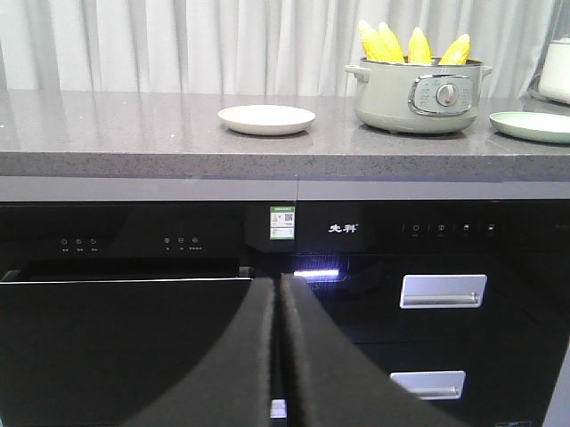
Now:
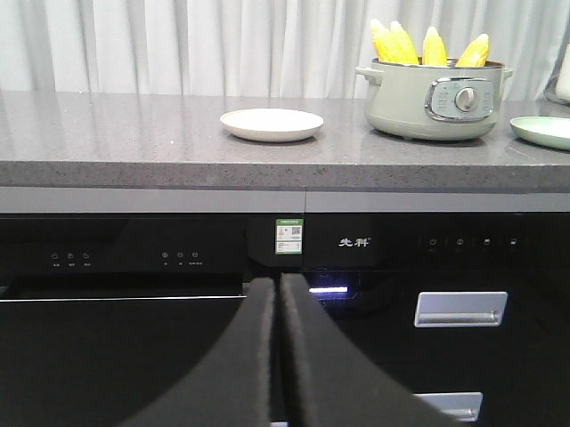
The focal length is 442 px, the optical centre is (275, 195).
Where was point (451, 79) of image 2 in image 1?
[432, 76]
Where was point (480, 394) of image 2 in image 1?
[463, 373]
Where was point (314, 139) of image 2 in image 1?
[306, 132]
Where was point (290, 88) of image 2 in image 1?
[285, 86]
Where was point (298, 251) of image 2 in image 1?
[291, 236]
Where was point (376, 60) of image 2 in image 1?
[364, 58]
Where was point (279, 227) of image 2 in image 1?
[273, 214]
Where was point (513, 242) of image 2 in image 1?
[491, 227]
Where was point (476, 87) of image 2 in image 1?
[456, 84]
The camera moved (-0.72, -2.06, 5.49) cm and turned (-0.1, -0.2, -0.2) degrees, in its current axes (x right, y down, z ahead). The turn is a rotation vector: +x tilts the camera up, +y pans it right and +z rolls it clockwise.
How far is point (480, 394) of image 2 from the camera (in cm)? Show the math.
Match in image 1: (463, 373)
Lens distortion: small
Without the rotation = (463, 373) rotated by (0.1, 0.2, 0.2) degrees = (464, 373)
Shift in y = 373 - 394 = -21 px
Pixels from centre = 373 - 195 = 178 px
Depth = (focal length * move down - pixels from centre * move ahead) / shift = (442 * (-2.06) - 178 * 5.49) / (-21) = (-910.52 - 977.22) / (-21) = -1887.74 / (-21) = 89.9 cm
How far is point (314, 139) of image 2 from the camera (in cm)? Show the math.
Match in image 1: (306, 132)
Lens distortion: small
Without the rotation = (306, 132) rotated by (0.1, 0.2, 0.2) degrees = (308, 131)
Shift in y = 131 - 139 = -8 px, too small to triangulate
Depth by eye ~ 81.9 cm
